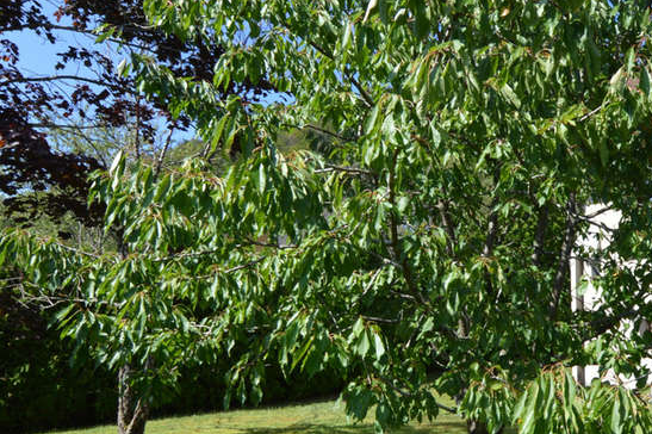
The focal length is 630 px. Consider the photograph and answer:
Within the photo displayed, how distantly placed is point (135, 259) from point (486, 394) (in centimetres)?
212

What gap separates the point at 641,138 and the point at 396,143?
235cm

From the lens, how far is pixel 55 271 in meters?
4.02

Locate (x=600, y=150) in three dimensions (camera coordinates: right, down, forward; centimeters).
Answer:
(126, -30, 283)

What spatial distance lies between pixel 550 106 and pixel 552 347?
57.4 inches

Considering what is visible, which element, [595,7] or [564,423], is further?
[595,7]

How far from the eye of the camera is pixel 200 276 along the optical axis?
3.77 meters

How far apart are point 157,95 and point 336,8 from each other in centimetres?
138

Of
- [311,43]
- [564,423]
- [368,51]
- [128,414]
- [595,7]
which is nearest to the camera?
[564,423]

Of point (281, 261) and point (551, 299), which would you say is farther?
point (551, 299)

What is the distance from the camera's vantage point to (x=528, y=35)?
381cm

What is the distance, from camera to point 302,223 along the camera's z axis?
3.11m

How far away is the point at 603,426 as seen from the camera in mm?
2699

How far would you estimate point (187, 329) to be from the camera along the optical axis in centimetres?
406

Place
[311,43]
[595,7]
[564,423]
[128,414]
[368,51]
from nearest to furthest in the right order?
[564,423]
[595,7]
[368,51]
[311,43]
[128,414]

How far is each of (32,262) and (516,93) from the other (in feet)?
9.58

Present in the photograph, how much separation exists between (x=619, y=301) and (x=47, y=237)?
12.0 ft

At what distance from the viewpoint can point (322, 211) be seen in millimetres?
3560

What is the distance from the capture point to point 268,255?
370 centimetres

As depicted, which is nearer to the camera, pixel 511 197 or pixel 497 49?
pixel 497 49

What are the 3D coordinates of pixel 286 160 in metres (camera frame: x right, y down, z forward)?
(-0.18, -0.26, 3.12)

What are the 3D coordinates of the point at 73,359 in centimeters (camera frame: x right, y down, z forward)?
(-152, 88, 398)

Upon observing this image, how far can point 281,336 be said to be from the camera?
3576 millimetres
